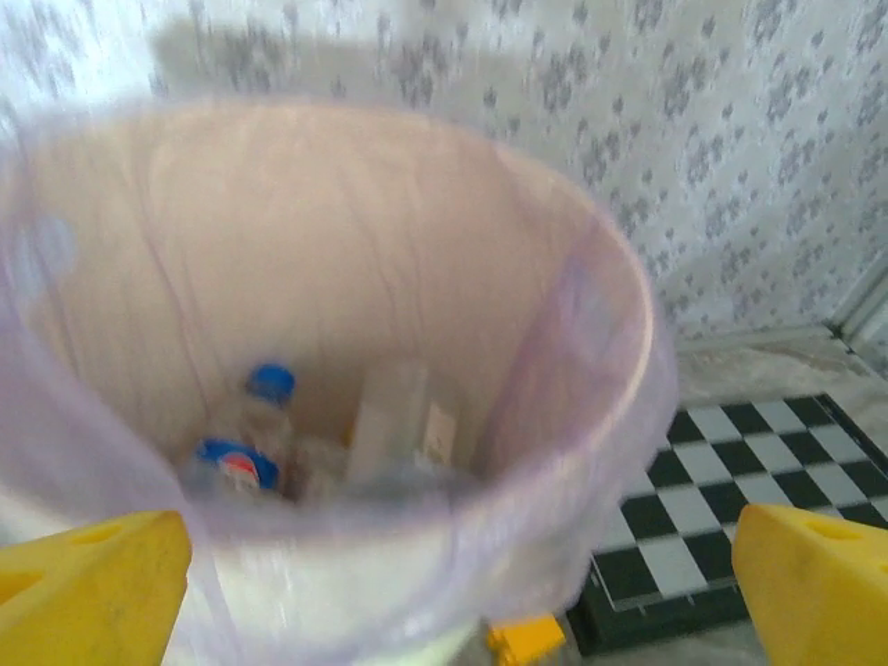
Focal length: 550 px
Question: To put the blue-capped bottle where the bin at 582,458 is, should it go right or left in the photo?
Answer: right

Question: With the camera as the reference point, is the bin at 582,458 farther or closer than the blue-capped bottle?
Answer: closer

